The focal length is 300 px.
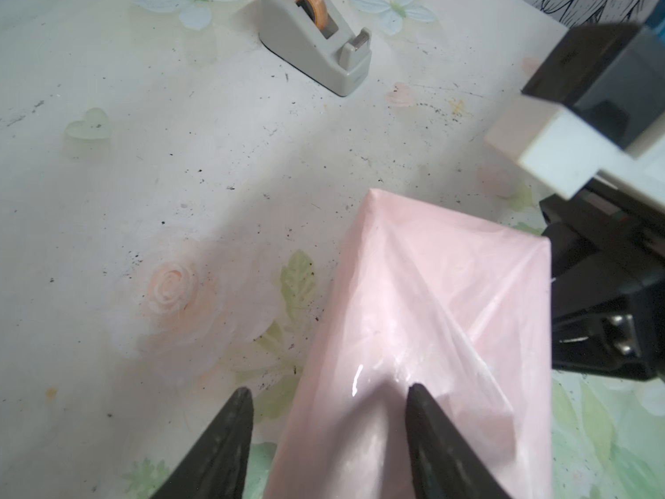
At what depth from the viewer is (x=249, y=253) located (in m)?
0.238

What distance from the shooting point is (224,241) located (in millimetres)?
238

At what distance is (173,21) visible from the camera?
305 millimetres

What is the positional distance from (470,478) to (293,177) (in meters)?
0.236

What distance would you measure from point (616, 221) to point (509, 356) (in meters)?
0.091

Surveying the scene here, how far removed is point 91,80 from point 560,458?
0.489 m

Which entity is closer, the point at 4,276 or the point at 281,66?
the point at 4,276

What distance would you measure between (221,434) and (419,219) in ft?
0.302

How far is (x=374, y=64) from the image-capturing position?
1.078 feet

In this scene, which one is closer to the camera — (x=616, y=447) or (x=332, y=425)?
(x=332, y=425)

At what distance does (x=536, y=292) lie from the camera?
0.113 metres

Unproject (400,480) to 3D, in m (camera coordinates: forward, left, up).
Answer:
(0.088, -0.019, -0.061)

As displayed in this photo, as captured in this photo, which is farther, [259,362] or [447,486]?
[259,362]

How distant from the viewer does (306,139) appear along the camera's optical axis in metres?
0.282

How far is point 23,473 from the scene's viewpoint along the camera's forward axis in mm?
177

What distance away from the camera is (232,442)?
0.076m

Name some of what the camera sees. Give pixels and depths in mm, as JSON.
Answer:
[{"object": "small grey plastic tape dispenser", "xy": [316, 49], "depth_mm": 280}]

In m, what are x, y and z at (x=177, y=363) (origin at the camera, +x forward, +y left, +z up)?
(0.207, 0.107, -0.072)
